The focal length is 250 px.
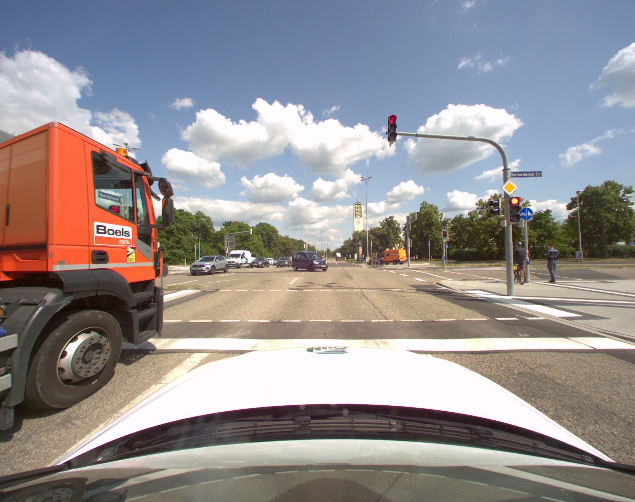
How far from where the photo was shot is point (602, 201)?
2926cm

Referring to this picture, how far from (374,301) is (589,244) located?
140 ft

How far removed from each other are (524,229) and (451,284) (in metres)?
30.0

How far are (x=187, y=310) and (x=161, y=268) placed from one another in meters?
3.39

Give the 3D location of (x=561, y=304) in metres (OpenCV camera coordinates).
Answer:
(6.61, 1.43, 6.63)

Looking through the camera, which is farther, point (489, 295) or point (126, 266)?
point (489, 295)

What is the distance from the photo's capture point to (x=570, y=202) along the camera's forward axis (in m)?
32.4

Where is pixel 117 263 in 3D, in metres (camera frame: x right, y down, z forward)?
(-2.50, 0.16, 3.19)

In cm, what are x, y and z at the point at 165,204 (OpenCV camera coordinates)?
(-231, -70, 386)

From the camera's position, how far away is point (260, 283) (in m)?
12.9

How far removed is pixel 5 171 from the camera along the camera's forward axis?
12.0ft

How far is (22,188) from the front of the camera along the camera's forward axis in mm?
2230

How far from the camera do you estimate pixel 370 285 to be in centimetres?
1163

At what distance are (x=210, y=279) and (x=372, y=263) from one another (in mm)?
21641

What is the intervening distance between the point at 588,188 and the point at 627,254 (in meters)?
13.7

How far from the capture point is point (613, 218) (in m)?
29.1

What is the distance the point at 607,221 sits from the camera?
28957mm

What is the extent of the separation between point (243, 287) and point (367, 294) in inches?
228

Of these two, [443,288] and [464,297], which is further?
[443,288]

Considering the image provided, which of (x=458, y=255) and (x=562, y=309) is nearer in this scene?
(x=562, y=309)

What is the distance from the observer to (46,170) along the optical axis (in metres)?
2.47

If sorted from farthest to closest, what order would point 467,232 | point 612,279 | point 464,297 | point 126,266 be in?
1. point 467,232
2. point 612,279
3. point 464,297
4. point 126,266

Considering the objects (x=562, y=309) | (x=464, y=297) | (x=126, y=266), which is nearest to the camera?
(x=126, y=266)
